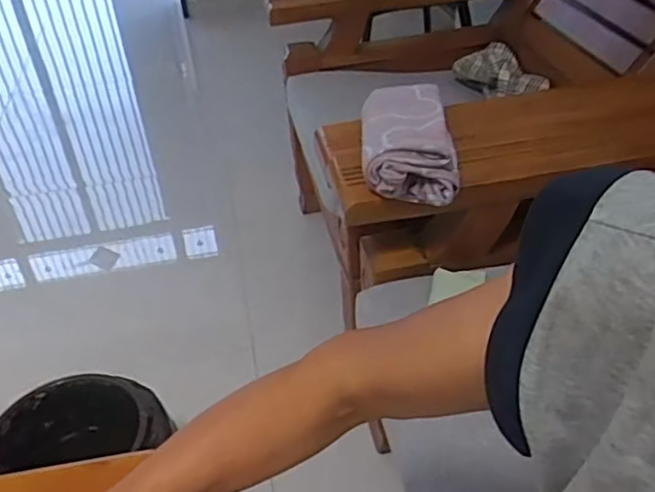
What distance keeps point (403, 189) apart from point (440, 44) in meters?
0.77

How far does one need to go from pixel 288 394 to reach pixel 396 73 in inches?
45.89

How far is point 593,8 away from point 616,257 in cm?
107.0

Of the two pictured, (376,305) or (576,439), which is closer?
(576,439)

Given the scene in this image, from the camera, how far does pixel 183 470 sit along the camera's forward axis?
15.66 inches

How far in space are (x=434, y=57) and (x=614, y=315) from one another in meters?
1.26

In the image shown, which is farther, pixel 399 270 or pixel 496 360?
pixel 399 270

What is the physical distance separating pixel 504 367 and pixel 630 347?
6.3 centimetres

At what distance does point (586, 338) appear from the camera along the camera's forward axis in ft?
0.92

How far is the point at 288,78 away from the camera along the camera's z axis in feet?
4.77

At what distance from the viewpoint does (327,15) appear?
1383 mm

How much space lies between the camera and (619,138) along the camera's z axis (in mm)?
842

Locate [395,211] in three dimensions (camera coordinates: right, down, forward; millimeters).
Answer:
(84, -42, 806)

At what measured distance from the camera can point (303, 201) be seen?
1.60 m

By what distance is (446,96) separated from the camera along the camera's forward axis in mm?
1445

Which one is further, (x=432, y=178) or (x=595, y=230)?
(x=432, y=178)

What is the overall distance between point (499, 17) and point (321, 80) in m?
0.41

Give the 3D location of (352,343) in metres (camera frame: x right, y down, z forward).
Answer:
(0.016, 0.062, 0.417)

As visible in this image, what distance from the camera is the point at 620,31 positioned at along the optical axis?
3.691 ft

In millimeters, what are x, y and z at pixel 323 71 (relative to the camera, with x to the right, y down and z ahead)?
(-10, -388, 1447)

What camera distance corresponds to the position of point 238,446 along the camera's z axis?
1.338 ft

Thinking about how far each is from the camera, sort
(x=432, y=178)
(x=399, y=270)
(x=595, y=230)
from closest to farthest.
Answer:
(x=595, y=230) < (x=432, y=178) < (x=399, y=270)

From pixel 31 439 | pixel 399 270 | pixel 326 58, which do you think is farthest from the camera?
pixel 326 58
